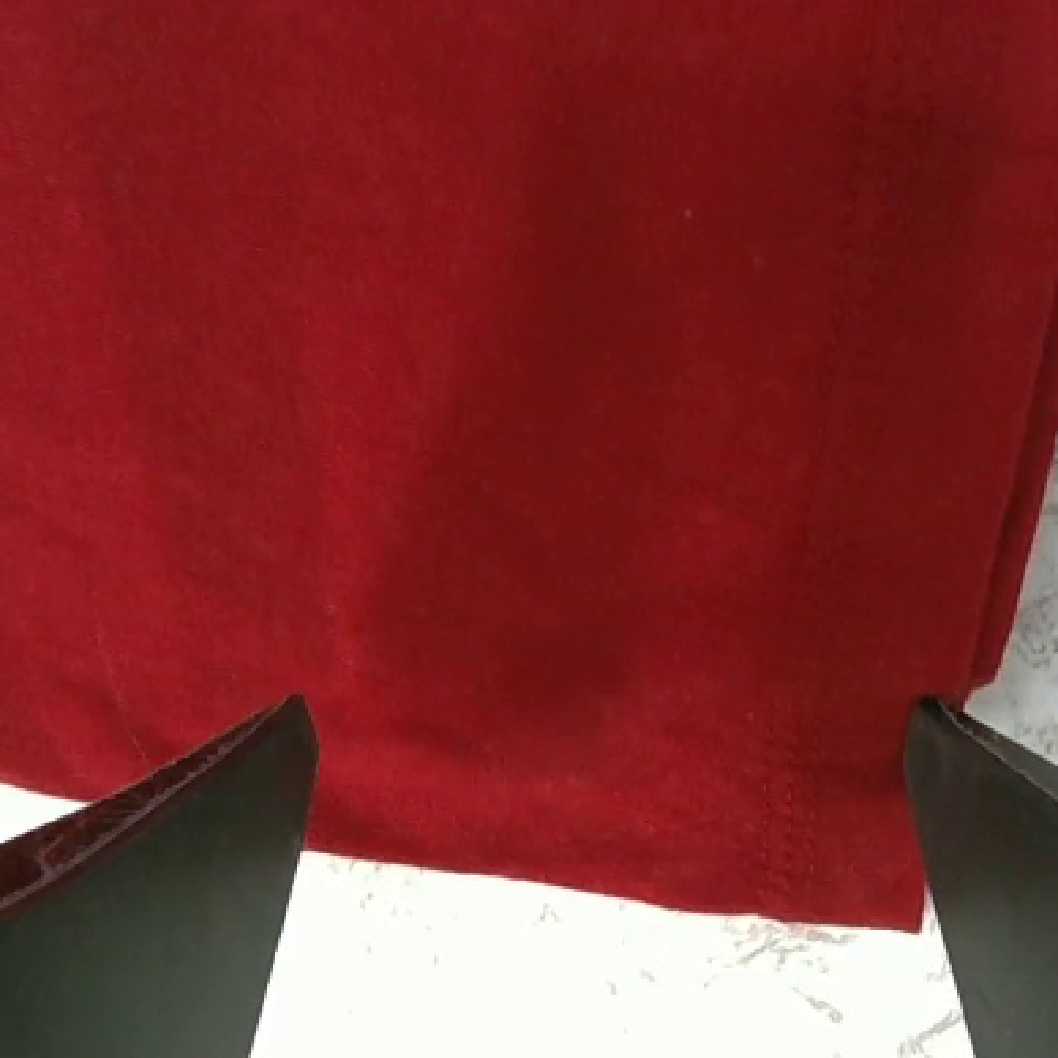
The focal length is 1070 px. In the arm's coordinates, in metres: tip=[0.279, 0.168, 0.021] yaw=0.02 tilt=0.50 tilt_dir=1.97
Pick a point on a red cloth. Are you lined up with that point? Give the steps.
Red cloth: pixel (519, 342)
Where the gripper would land: (619, 696)
Error right in the image: about -0.013 m
Error up in the image: about 0.051 m
Image right, in the arm's axes = (cos(yaw), sin(yaw)) = (cos(0.02), sin(0.02)) = (1.000, 0.020)
Image up, in the arm's axes = (-sin(yaw), cos(yaw)) = (-0.020, 1.000)
Move = error right * image right + error up * image up = -0.013 * (1.000, 0.020) + 0.051 * (-0.020, 1.000) = (-0.014, 0.051) m
Goal = tip + move = (0.279, 0.168) + (-0.014, 0.051) = (0.265, 0.219) m
Length of the move = sqrt((-0.014)^2 + 0.051^2) = 0.053 m
Lined up (within 0.02 m)? 0.053 >= 0.02, so no
